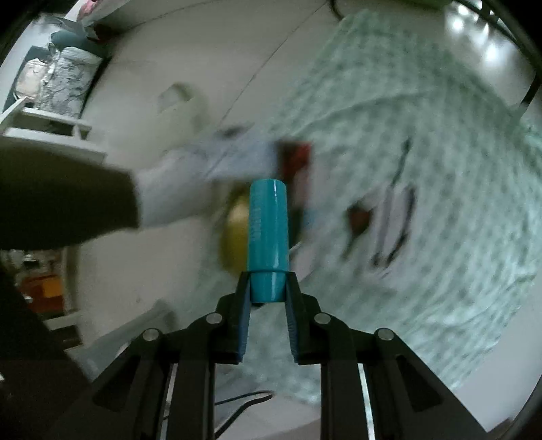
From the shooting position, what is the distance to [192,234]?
38.1 centimetres

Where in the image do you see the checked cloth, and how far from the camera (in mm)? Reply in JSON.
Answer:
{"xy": [423, 169], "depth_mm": 229}

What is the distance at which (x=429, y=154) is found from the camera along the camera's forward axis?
22.3 cm

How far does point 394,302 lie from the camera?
24.6cm

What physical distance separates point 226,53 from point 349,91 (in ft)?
1.05

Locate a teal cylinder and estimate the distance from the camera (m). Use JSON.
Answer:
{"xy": [268, 234], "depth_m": 0.121}

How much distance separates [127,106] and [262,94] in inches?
21.26

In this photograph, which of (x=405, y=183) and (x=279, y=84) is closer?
(x=405, y=183)

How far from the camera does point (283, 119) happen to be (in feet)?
1.03

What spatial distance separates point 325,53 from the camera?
28.1 centimetres

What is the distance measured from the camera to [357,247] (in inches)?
10.62

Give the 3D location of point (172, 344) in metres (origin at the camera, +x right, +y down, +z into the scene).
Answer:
(-0.037, 0.045, 0.066)

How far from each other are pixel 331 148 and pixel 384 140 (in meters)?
0.08

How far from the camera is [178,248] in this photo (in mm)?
399

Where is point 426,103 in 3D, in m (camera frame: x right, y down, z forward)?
(0.252, -0.198, 0.212)

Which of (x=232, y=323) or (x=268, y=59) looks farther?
(x=268, y=59)

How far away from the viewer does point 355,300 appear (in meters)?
0.27

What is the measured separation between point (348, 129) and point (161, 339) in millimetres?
322

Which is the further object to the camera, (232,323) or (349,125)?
(349,125)
